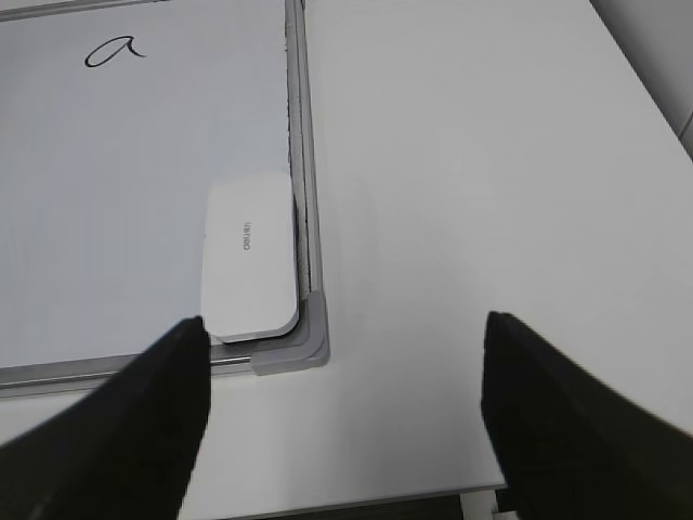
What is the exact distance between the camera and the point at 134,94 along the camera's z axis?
51.1cm

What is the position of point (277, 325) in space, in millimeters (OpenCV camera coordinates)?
(-44, 53, 328)

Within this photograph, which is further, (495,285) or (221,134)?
(221,134)

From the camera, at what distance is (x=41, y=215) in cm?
43.4

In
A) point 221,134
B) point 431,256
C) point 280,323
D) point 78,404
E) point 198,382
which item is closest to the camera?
point 78,404

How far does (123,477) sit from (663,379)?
13.27 inches

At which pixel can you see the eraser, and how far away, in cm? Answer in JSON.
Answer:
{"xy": [251, 260], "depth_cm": 35.5}

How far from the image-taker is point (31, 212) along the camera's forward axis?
1.428 ft

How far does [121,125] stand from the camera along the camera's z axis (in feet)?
1.601

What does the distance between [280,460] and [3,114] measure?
0.428 m

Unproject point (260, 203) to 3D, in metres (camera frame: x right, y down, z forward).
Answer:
(-0.064, -0.027, 0.383)

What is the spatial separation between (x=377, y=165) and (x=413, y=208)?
5.4 cm

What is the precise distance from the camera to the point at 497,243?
0.390 m

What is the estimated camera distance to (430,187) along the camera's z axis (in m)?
0.424

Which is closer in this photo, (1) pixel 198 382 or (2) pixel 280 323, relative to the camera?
(1) pixel 198 382

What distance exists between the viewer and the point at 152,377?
0.297 ft

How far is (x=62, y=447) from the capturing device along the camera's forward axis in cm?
7.1

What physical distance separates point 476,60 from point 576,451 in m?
0.483
